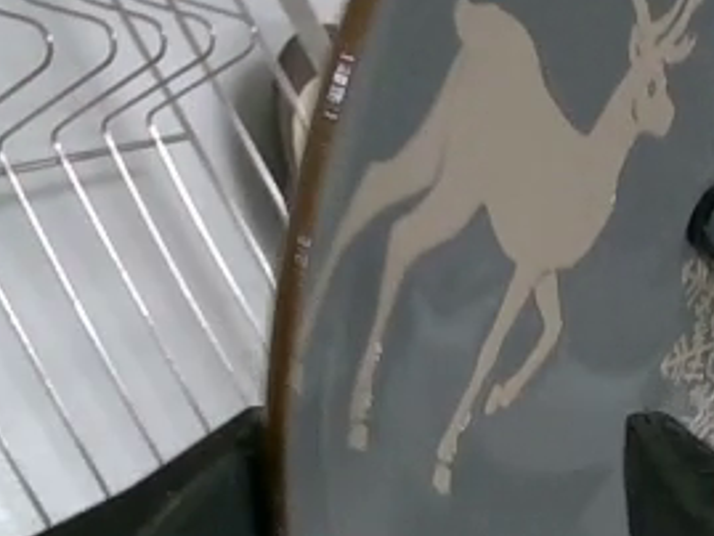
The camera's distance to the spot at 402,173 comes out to 15.0 cm.
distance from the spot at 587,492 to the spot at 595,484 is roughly 0.4 cm
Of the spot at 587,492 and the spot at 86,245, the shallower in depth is the spot at 587,492.
